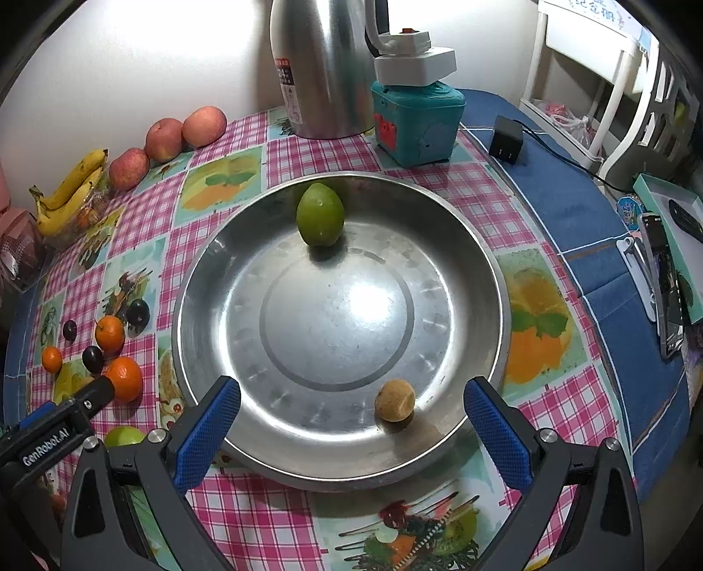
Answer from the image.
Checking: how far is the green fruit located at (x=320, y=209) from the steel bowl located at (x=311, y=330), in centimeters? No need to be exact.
9
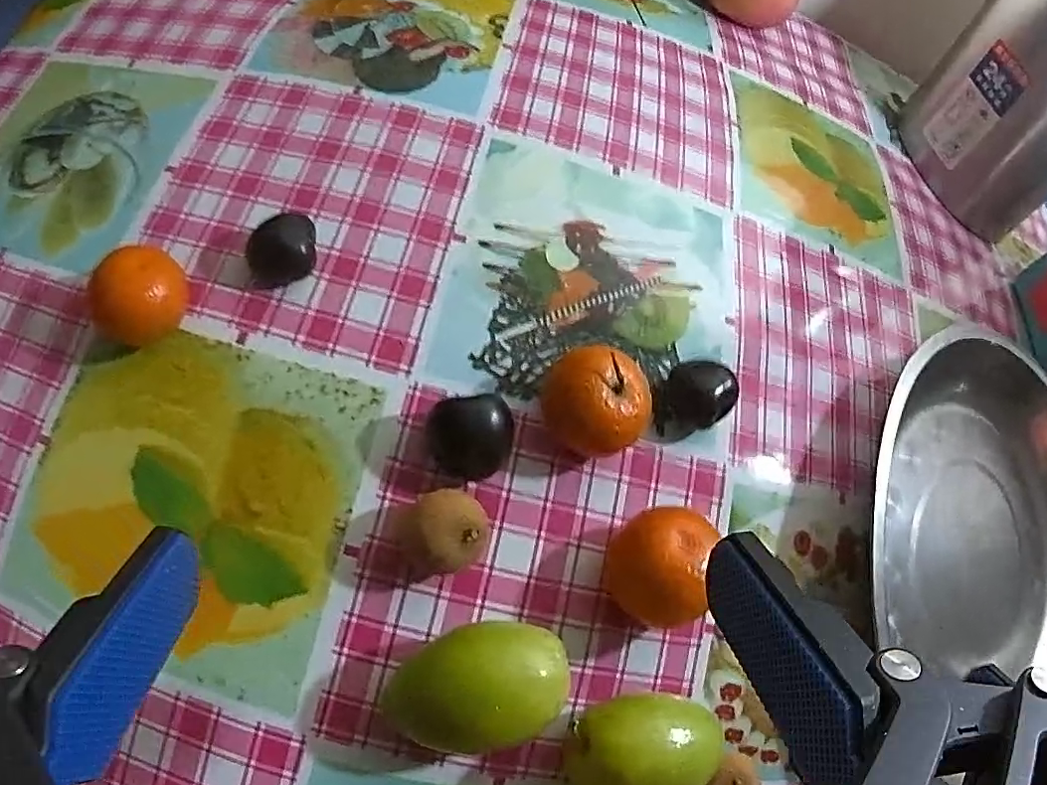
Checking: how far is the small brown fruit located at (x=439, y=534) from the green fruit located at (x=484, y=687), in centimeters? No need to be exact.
5
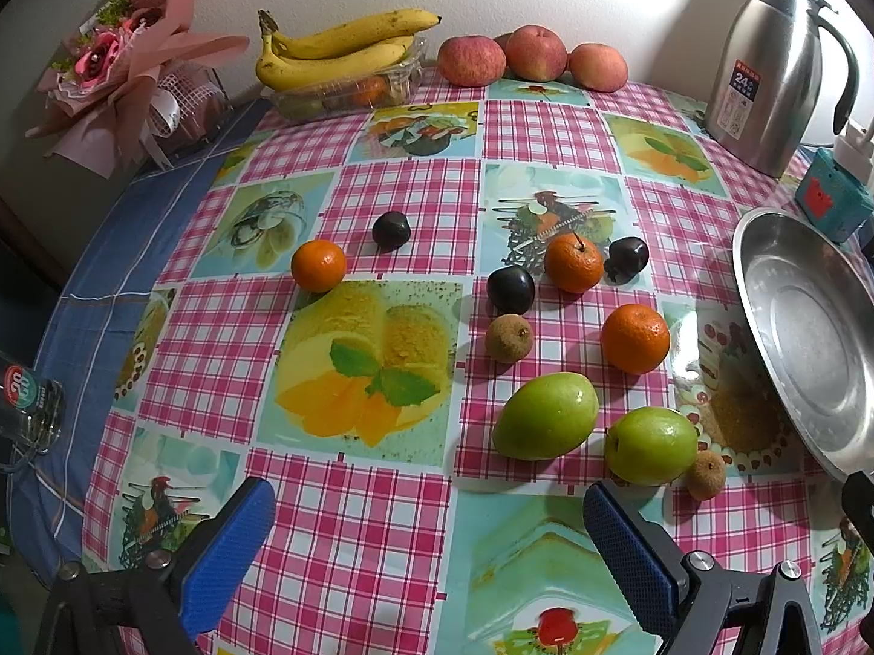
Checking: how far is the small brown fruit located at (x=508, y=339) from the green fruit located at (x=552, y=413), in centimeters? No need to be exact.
5
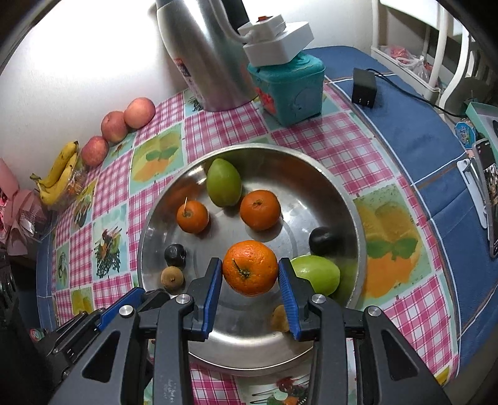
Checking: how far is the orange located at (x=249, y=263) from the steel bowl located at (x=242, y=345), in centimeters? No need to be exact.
11
